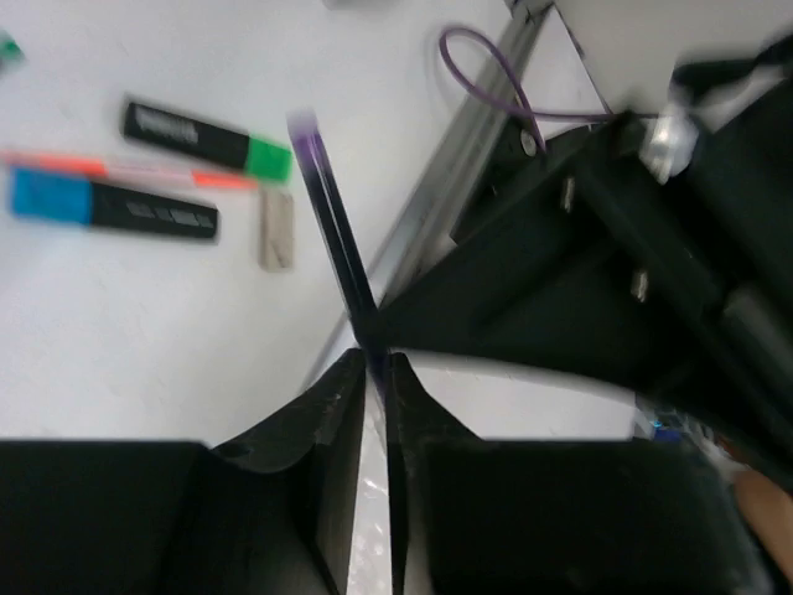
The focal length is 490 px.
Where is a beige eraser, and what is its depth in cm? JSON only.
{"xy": [276, 248], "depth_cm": 33.3}
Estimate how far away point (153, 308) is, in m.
0.284
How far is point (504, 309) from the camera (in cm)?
13.5
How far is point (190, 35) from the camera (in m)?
0.306
